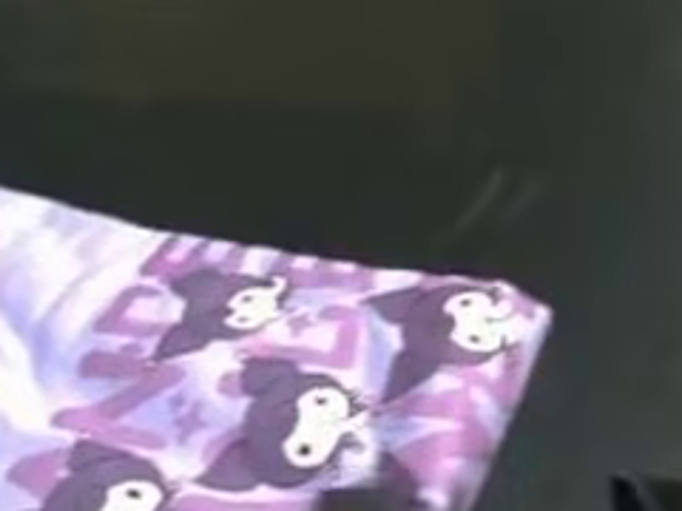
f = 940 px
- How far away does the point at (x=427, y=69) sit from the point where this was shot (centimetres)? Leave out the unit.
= 47
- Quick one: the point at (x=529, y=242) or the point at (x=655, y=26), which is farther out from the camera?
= point at (x=655, y=26)
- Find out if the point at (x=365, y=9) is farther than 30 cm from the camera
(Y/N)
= Y
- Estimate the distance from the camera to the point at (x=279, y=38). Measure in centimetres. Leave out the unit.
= 54
